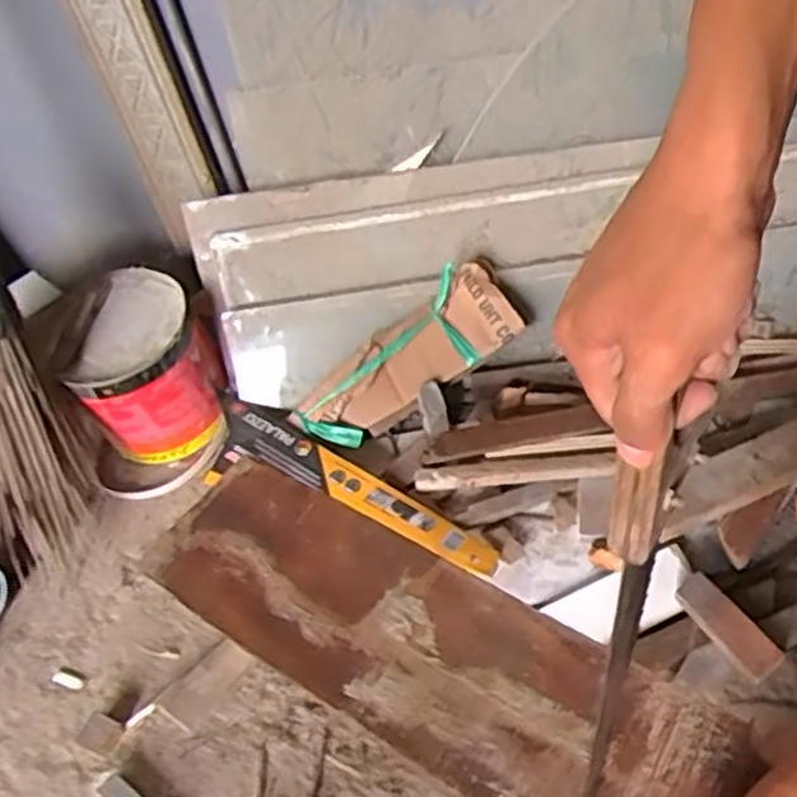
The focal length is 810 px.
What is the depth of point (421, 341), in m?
0.859
